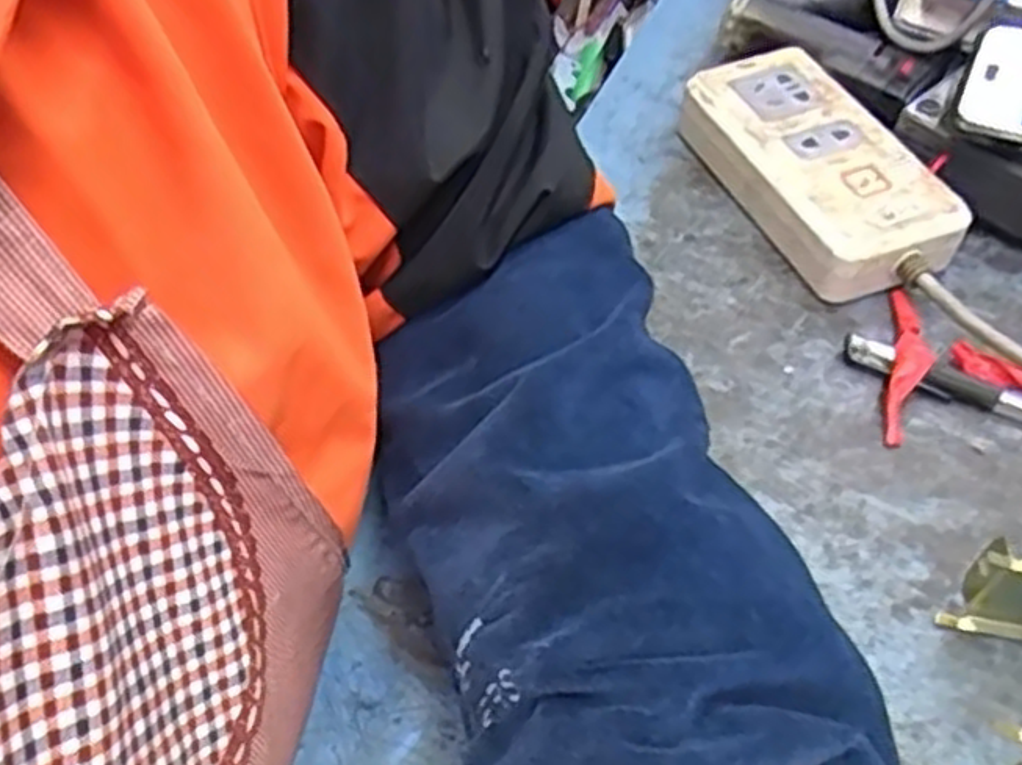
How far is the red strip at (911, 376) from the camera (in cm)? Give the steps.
Edges: (903, 289), (892, 448)
Physical size ≈ 6.7 cm
Apparent size = √((903 − 892)² + (448 − 289)²) = 159 px
Focal length ≈ 950 px
Distance = focal length × physical size ÷ apparent size = 950 × 6.7 ÷ 159 = 40.0 cm
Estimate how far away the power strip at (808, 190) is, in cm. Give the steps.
Edges: (717, 65), (937, 271)
Physical size ≈ 14.6 cm
Apparent size = √((937 − 717)² + (271 − 65)²) = 301 px
Distance = focal length × physical size ÷ apparent size = 950 × 14.6 ÷ 301 = 46.1 cm
